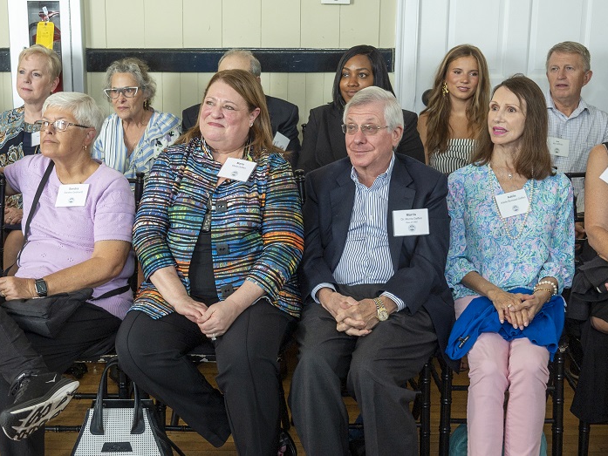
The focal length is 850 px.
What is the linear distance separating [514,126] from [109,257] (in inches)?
54.7

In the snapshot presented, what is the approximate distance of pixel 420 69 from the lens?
490 cm

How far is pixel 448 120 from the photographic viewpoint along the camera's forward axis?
13.1 ft

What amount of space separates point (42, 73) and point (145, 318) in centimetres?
203

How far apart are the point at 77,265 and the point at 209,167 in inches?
21.0

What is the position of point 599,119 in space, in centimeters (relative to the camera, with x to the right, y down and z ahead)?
(137, -50, 399)

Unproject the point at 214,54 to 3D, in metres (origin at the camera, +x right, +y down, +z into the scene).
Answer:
(-0.52, -1.01, 4.93)

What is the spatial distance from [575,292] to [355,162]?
0.83 m

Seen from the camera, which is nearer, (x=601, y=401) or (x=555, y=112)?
(x=601, y=401)

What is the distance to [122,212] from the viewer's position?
9.20 ft

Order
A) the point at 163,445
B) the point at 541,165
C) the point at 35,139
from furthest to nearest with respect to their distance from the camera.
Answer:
the point at 35,139 → the point at 541,165 → the point at 163,445

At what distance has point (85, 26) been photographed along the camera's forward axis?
4878 mm

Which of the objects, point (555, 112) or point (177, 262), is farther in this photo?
point (555, 112)

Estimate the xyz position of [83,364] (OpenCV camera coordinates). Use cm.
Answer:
(-96, 59, 365)

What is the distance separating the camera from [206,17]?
4.92m

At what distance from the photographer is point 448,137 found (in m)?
3.92

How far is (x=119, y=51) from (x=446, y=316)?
2.99m

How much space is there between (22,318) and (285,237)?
858mm

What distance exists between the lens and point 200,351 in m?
2.62

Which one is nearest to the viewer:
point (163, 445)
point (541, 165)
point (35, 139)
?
point (163, 445)

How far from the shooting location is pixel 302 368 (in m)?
2.49

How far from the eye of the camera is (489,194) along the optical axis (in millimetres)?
2850
